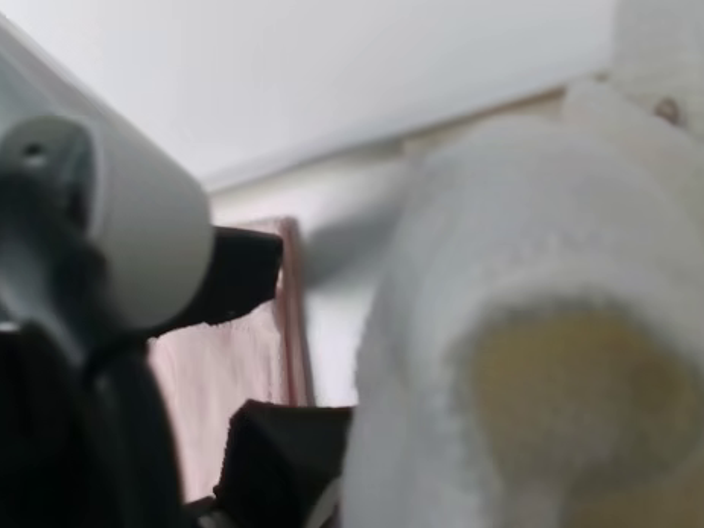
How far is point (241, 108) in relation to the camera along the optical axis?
11.45 inches

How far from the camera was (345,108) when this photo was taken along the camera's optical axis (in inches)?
10.05

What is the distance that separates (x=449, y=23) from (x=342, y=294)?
82mm

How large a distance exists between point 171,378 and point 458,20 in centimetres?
16.6

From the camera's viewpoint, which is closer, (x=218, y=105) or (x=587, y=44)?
(x=587, y=44)

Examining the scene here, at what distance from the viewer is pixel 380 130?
0.24 metres

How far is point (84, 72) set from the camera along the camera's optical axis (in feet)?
1.19

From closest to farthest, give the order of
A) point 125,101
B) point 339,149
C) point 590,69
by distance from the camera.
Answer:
1. point 590,69
2. point 339,149
3. point 125,101

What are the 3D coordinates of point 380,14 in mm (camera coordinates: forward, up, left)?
(241, 64, -8)

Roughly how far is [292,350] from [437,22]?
104 mm

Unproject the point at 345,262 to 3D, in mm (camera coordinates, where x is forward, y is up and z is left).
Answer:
(261, 0, 2)

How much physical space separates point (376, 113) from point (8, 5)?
0.23 metres

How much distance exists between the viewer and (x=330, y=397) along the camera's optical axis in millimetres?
273

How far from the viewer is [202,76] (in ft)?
1.00

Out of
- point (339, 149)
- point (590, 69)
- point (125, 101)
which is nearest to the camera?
point (590, 69)

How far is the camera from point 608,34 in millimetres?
191

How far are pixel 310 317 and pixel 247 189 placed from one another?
47 mm

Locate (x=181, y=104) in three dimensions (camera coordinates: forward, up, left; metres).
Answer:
(0.315, 0.053, 0.057)

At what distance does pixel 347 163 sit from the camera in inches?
10.07

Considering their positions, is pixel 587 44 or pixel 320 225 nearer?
pixel 587 44

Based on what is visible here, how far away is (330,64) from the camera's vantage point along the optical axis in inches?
10.17

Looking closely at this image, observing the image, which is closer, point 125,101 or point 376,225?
point 376,225

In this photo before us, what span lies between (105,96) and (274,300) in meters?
0.13
